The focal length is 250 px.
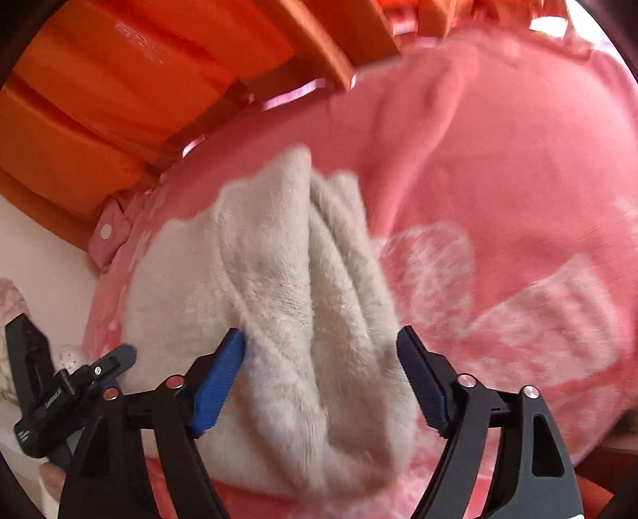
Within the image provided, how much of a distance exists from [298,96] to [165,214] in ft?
1.236

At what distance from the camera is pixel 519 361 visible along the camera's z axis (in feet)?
0.347

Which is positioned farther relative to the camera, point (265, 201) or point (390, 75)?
point (390, 75)

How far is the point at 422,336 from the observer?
145 mm

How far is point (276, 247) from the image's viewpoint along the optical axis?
14.4cm

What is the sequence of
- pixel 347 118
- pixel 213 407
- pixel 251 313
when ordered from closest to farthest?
pixel 213 407, pixel 251 313, pixel 347 118

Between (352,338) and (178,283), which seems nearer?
(352,338)

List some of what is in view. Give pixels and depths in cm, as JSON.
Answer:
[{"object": "pink blanket", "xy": [518, 179], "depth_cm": 14.9}]

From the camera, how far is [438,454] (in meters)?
0.104

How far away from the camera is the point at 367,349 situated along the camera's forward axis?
119 millimetres

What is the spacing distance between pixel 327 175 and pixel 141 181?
24.34 inches

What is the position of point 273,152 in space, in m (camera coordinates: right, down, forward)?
(-0.071, -0.165, 0.328)

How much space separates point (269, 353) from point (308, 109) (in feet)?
1.243

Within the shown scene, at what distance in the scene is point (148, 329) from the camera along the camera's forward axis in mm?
161

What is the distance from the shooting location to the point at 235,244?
16.1 cm

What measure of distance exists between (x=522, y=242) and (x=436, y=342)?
9.7cm

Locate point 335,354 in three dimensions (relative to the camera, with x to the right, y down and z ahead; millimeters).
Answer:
(7, 47, 124)

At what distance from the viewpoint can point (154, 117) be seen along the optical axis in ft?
1.323
